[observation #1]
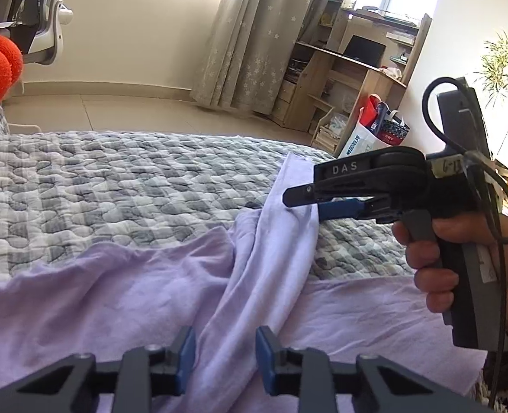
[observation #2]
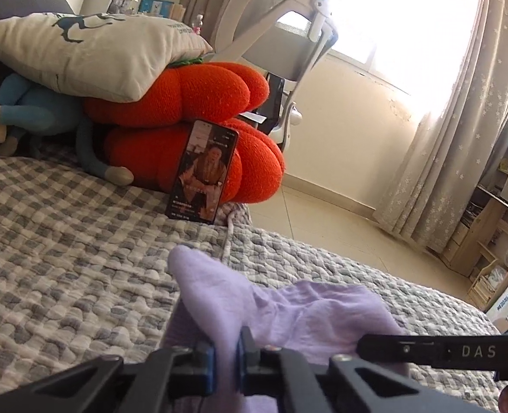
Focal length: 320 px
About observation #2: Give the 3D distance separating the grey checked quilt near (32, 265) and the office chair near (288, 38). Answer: about 1047 millimeters
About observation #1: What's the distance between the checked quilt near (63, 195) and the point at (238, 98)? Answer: about 2246 millimeters
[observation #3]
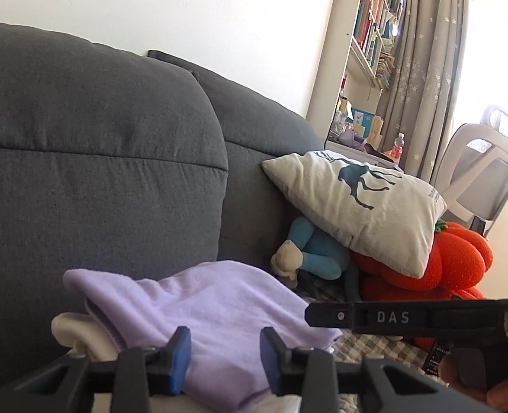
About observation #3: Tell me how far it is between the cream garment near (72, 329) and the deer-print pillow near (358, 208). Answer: about 551 millimeters
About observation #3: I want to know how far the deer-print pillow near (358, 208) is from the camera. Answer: about 613 millimeters
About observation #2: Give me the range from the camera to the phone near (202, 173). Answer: about 490 millimeters
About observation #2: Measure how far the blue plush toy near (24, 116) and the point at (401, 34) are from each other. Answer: about 2531 millimeters
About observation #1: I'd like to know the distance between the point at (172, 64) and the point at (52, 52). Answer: about 1373 millimeters
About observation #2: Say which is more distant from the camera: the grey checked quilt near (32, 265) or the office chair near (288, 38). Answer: the office chair
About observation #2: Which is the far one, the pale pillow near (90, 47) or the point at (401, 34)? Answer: the point at (401, 34)
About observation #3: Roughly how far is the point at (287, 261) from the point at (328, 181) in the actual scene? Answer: about 198 millimeters
